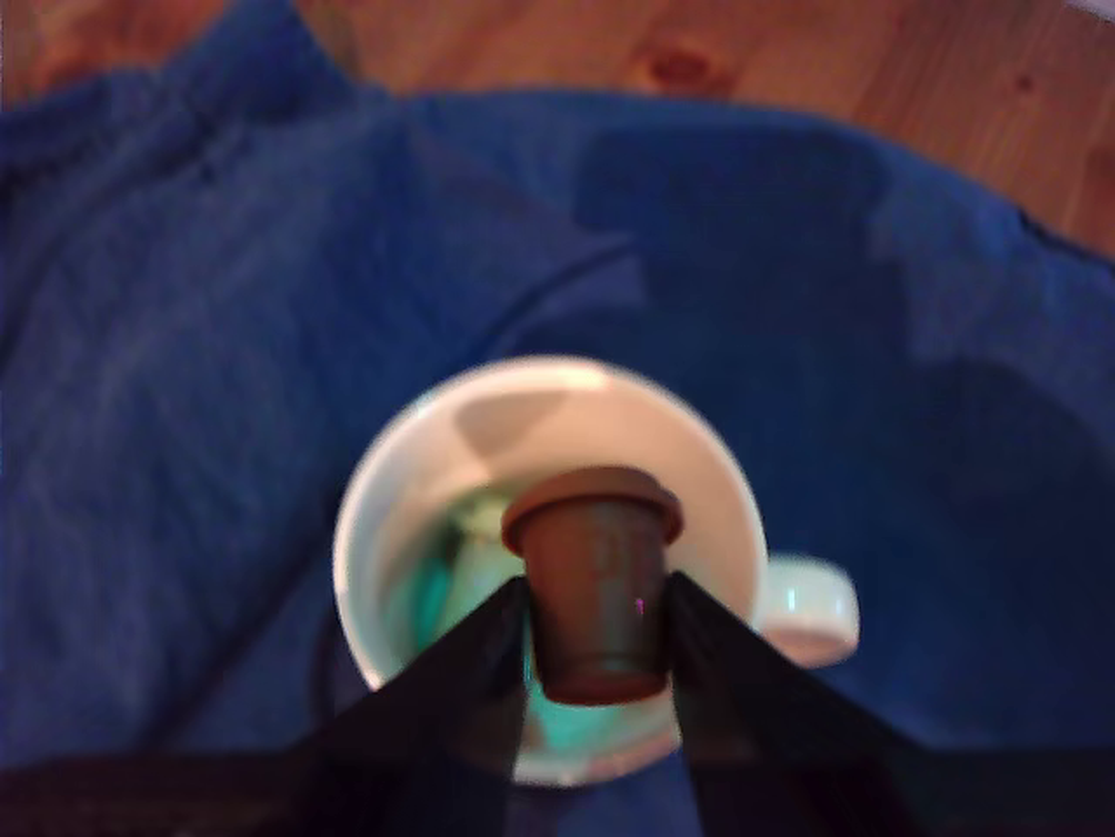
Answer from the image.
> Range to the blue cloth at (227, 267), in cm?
20.0
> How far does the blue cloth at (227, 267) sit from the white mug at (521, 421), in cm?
9.1
